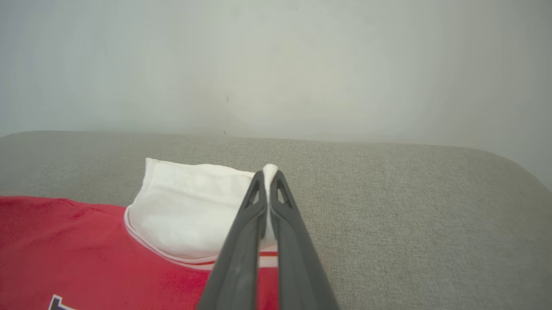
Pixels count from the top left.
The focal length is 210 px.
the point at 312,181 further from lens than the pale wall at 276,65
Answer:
No.
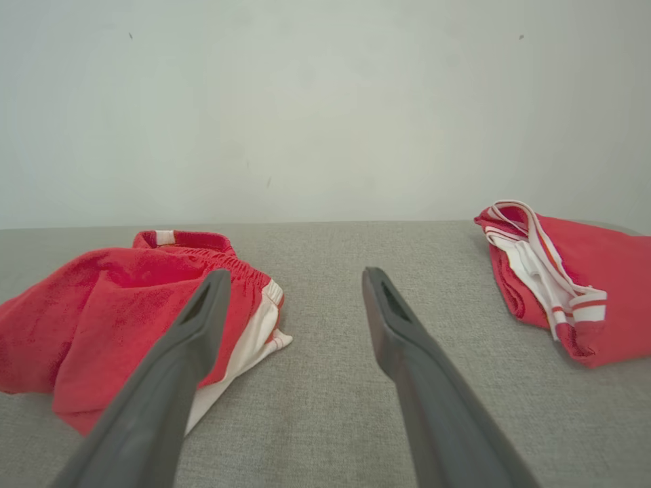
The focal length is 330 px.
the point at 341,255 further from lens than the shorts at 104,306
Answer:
Yes.
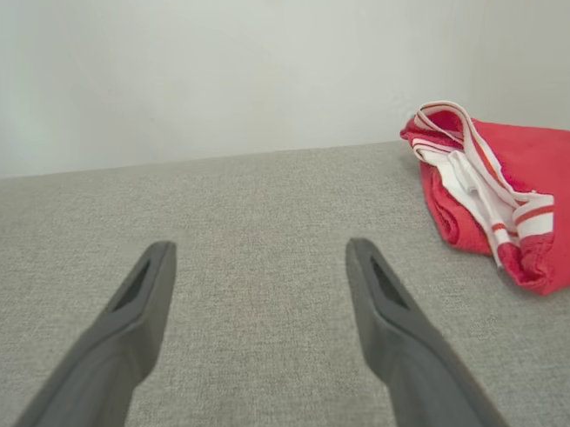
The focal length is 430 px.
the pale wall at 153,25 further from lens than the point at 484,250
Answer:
Yes.
